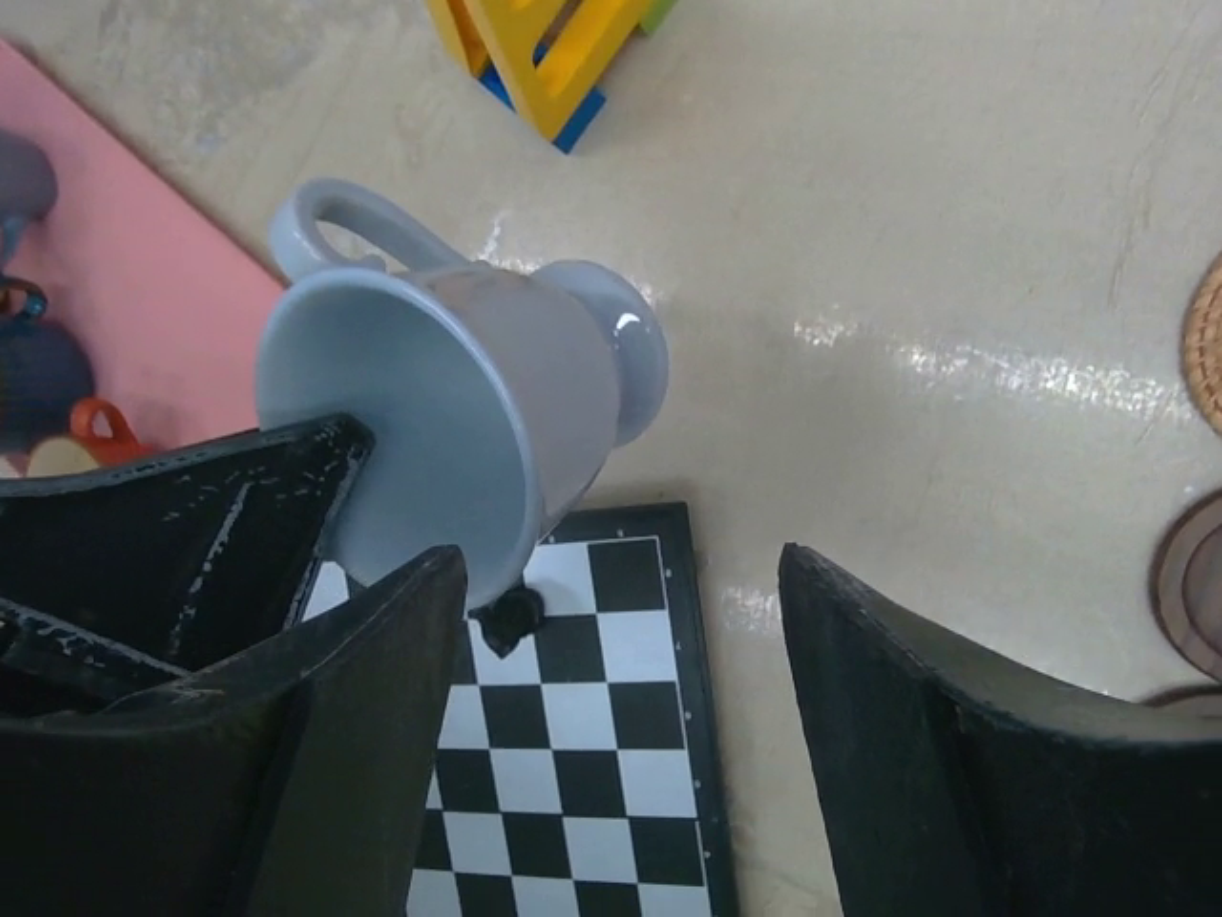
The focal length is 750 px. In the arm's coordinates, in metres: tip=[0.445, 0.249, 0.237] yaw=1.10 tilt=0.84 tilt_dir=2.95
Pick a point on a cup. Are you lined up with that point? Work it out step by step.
Cup: pixel (493, 381)
Where the gripper would land if lowered straight down: (759, 473)
Offset right in the image: about -0.026 m
Offset up in the image: about 0.035 m
Image right, in the arm's axes = (cos(yaw), sin(yaw)) = (cos(1.10), sin(1.10)) = (0.454, 0.891)
Image up, in the arm's axes = (-sin(yaw), cos(yaw)) = (-0.891, 0.454)
Move = offset right * image right + offset up * image up = -0.026 * (0.454, 0.891) + 0.035 * (-0.891, 0.454) = (-0.043, -0.007) m
Goal = tip + move = (0.445, 0.249) + (-0.043, -0.007) = (0.402, 0.242) m
Distance to move = sqrt((-0.043)^2 + (-0.007)^2) = 0.044 m
Lined up (within 0.02 m)? 0.044 >= 0.02, so no
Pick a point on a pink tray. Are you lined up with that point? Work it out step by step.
Pink tray: pixel (167, 304)
Where the gripper would land if lowered straight down: (759, 473)
Offset right in the image: about -0.347 m
Offset up in the image: about 0.091 m
Image right, in the arm's axes = (cos(yaw), sin(yaw)) = (cos(1.10), sin(1.10)) = (0.454, 0.891)
Image up, in the arm's axes = (-sin(yaw), cos(yaw)) = (-0.891, 0.454)
Move = offset right * image right + offset up * image up = -0.347 * (0.454, 0.891) + 0.091 * (-0.891, 0.454) = (-0.239, -0.268) m
Goal = tip + move = (0.445, 0.249) + (-0.239, -0.268) = (0.206, -0.019) m
Distance to move = sqrt((-0.239)^2 + (-0.268)^2) = 0.359 m
Lined up (within 0.02 m)? 0.359 >= 0.02, so no
